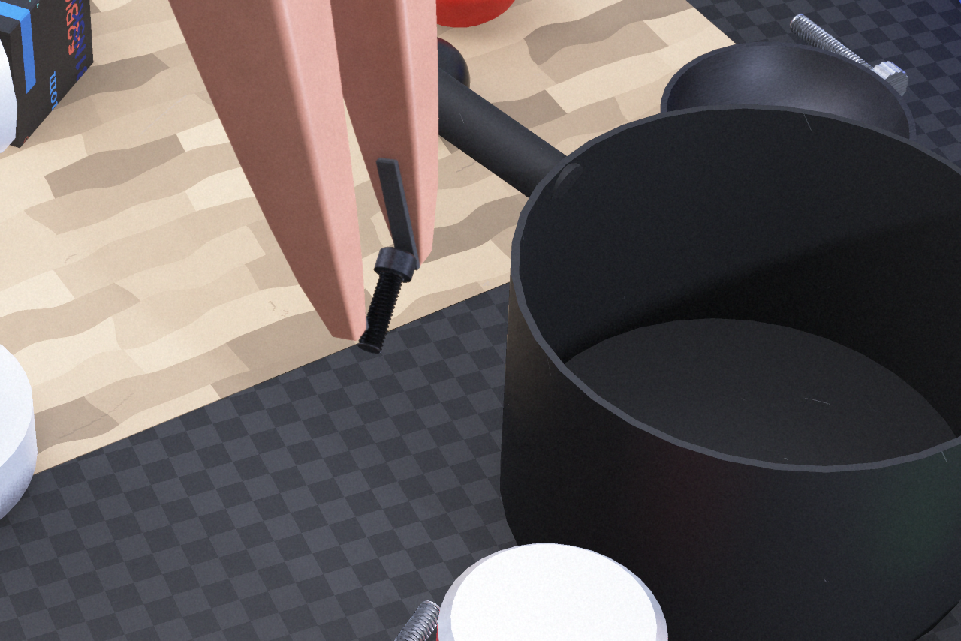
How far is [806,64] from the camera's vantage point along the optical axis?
1171 mm

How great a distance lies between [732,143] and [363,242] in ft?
0.591

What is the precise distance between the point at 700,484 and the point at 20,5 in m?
0.410

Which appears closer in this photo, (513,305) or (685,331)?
(513,305)

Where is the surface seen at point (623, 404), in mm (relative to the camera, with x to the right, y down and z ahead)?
(58, 34, 1032)

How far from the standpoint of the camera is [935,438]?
102.8 cm

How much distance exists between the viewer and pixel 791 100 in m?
1.173

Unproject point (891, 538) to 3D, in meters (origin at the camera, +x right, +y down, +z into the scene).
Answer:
(0.145, 0.077, 0.891)

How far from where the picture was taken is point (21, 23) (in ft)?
3.599

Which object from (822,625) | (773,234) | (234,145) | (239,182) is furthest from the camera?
(239,182)

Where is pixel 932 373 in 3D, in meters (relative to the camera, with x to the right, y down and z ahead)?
(0.185, 0.022, 1.034)

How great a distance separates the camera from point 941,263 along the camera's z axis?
1.005 metres

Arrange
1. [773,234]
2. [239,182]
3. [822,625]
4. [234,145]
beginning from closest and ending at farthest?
[234,145], [822,625], [773,234], [239,182]

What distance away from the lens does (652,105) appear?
118.2cm

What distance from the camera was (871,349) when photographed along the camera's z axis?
3.467ft

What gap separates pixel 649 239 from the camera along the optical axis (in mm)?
1033

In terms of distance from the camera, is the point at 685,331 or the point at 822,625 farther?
the point at 685,331

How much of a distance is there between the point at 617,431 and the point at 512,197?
27.2cm

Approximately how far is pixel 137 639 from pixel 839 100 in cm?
43.3

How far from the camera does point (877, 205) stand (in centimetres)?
101.3

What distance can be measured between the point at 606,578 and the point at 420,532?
170mm

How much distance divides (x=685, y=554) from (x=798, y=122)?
20.0 centimetres
